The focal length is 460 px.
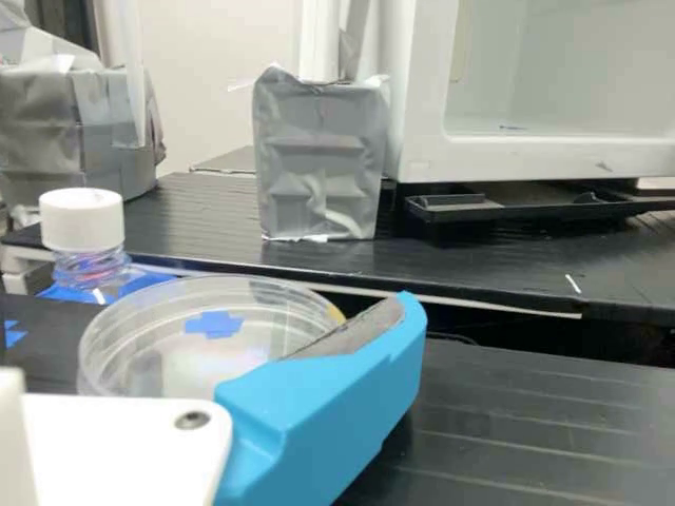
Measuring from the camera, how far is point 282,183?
13.14 inches

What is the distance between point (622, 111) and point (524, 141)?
0.206 metres

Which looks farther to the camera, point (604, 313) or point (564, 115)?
point (564, 115)

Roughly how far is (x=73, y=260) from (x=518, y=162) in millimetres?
329

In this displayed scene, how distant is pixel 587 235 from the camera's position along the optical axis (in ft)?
1.227

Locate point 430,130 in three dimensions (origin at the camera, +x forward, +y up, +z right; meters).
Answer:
(0.345, 0.092, 0.067)

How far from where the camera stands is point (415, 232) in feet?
1.213

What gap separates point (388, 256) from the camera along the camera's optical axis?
322 mm

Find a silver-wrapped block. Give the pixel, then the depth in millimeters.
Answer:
(317, 175), 333 millimeters

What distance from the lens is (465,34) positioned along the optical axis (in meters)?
0.618

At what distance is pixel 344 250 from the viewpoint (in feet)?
1.089

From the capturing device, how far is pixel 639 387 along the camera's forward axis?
0.574 ft

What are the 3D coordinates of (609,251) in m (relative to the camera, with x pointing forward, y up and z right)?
(0.341, 0.001, 0.196)

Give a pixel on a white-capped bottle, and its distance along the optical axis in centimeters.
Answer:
[82,225], 24.5 centimeters

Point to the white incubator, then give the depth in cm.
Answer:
(423, 95), 33.4 cm

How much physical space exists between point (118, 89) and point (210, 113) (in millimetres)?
632

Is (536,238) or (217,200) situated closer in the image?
(536,238)

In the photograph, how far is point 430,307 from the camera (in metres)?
0.286

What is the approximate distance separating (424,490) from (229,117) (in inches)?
38.60

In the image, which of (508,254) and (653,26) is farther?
(653,26)
